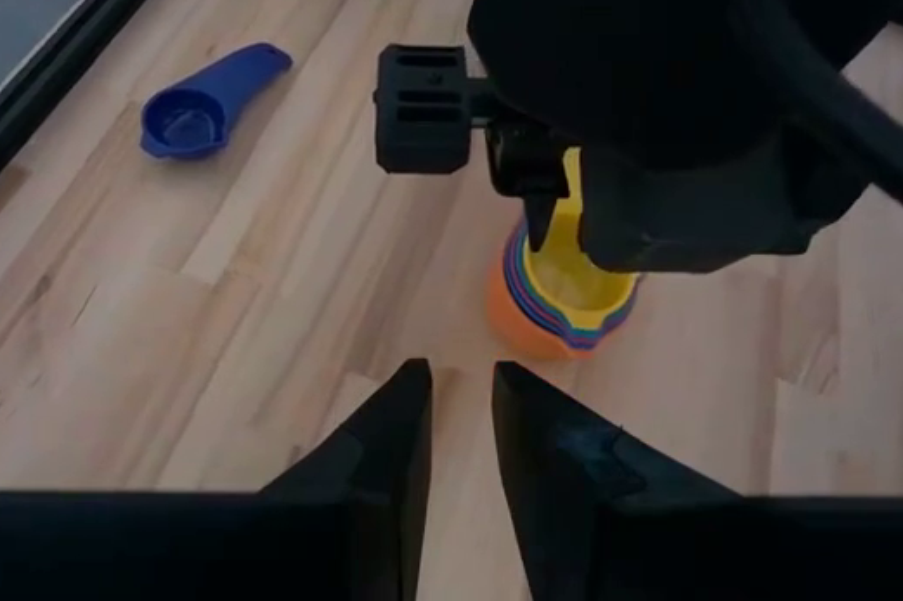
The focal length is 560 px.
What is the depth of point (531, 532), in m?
0.08
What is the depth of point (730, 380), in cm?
37.8
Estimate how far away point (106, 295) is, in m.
0.33
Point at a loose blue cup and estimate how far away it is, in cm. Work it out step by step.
Position in the image: (207, 104)
Edges: (199, 71), (232, 131)
Apparent span = √((232 - 199)² + (131 - 71)²) = 68 px
True span ≈ 4.8 cm
Distance from the camera = focal length × true span / apparent span = 560 × 4.8 / 68 = 39.5 cm
